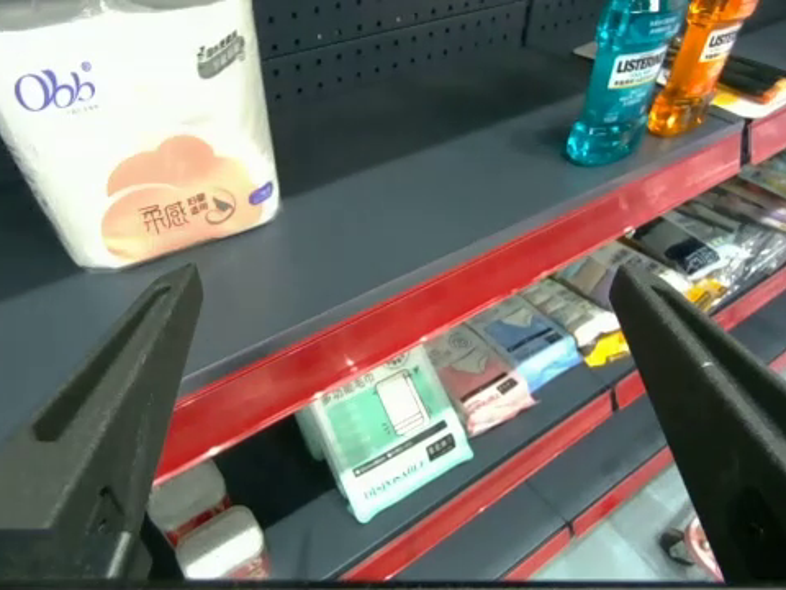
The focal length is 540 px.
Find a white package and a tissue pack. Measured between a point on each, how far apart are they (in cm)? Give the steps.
White package: pixel (117, 81), depth ≈ 31.5 cm
Tissue pack: pixel (393, 441), depth ≈ 69.4 cm
Difference across the image ≈ 36.0 cm
Depth difference = 69.4 - 31.5 = 37.9 cm
Straight-line distance = sqrt(difference across the image^2 + depth difference^2) = sqrt(36.0^2 + 37.9^2) = 52.3 cm
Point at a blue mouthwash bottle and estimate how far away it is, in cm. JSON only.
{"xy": [626, 68], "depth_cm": 42.3}
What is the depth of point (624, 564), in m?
1.130
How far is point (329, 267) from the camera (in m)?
0.381
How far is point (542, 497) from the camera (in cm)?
111.6
